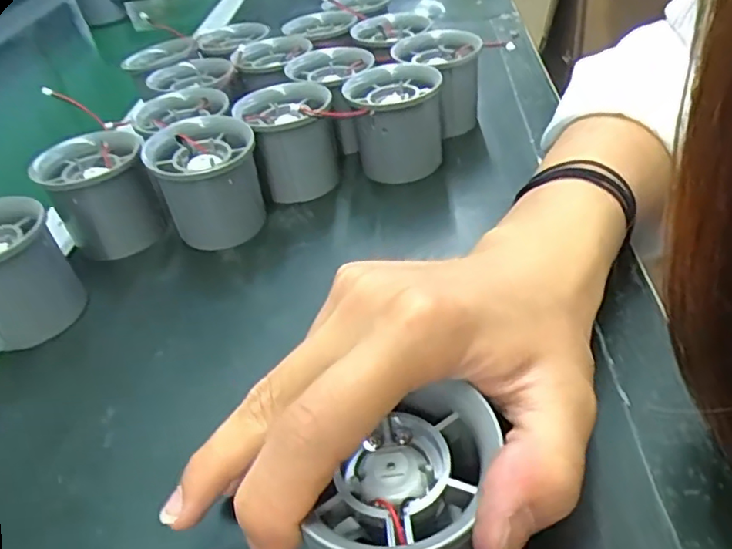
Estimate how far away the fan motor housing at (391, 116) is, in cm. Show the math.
Edge pixels: (391, 63), (391, 184)
True size ≈ 7.1 cm
Size in pixels = 184 − 63 = 121 px
Focal length ≈ 580 px
Depth = focal length × true size ÷ size in pixels = 580 × 7.1 ÷ 121 = 34.0 cm
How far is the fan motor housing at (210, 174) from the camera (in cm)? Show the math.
Edge pixels: (203, 115), (203, 250)
True size ≈ 7.2 cm
Size in pixels = 250 − 115 = 135 px
Depth = focal length × true size ÷ size in pixels = 580 × 7.2 ÷ 135 = 30.9 cm
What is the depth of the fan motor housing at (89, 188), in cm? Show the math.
Edge pixels: (77, 136), (118, 260)
True size ≈ 7.1 cm
Size in pixels = √((118 − 77)² + (260 − 136)²) = 131 px
Depth = focal length × true size ÷ size in pixels = 580 × 7.1 ÷ 131 = 31.4 cm
